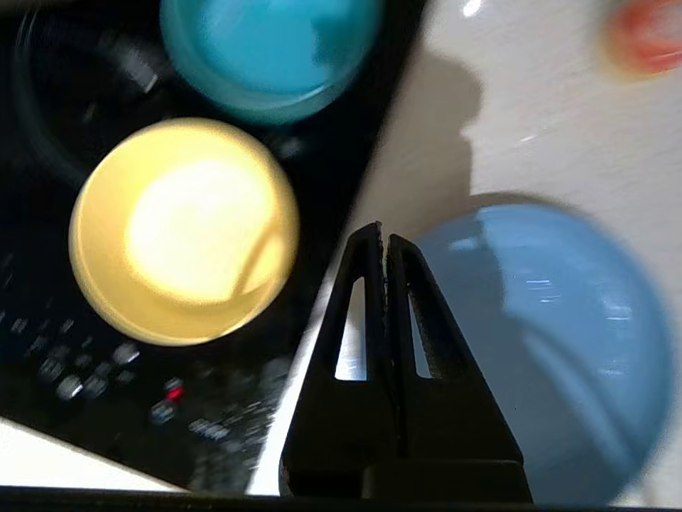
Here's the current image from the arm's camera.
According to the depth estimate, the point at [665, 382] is 30 cm from the camera.
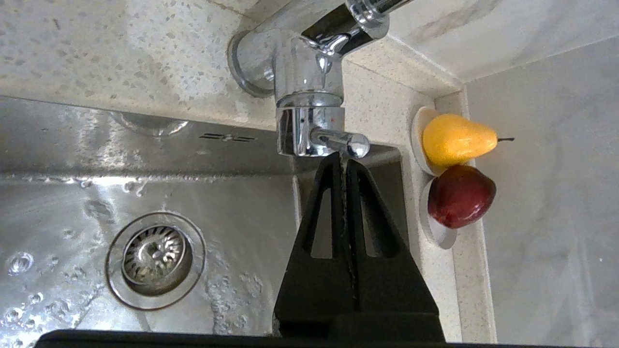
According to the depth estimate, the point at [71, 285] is 33 cm from the camera.
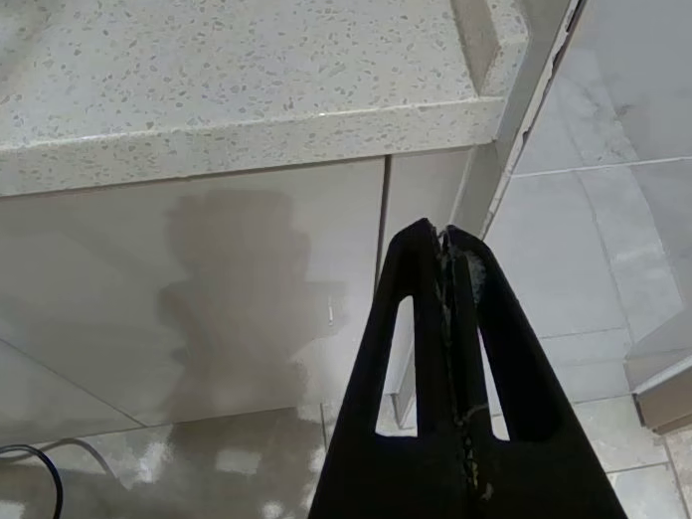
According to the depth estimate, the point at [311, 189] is 37 cm from the camera.
